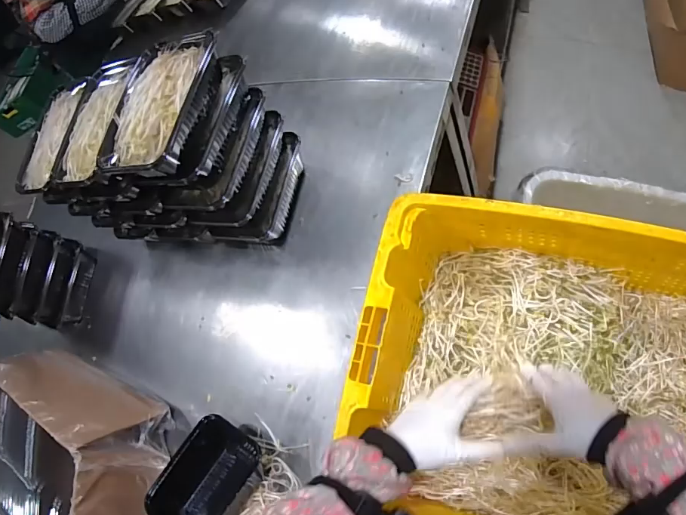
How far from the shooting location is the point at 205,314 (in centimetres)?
73.9

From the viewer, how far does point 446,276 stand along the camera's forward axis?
688 mm

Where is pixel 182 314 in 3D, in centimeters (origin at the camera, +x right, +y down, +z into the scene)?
(-27.7, 8.8, 75.7)

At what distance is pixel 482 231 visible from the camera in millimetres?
601

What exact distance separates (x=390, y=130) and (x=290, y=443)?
495 millimetres

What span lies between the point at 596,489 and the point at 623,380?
0.623 ft

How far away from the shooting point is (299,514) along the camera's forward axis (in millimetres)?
368

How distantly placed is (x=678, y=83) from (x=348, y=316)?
167.2cm

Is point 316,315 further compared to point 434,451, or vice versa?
point 316,315

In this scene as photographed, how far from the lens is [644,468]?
1.041ft

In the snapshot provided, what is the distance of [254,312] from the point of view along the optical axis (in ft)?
2.275

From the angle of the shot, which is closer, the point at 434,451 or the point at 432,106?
the point at 434,451

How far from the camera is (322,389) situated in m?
0.619

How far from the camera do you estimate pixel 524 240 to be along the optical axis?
0.580 meters

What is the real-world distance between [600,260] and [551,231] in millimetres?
109

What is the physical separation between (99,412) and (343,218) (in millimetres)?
478

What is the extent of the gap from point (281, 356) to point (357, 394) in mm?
173

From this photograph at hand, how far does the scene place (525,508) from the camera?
0.444m

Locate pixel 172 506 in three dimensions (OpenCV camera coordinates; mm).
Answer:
(-259, 338, 564)

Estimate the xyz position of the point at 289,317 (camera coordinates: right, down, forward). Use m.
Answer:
(-0.077, 0.085, 0.667)
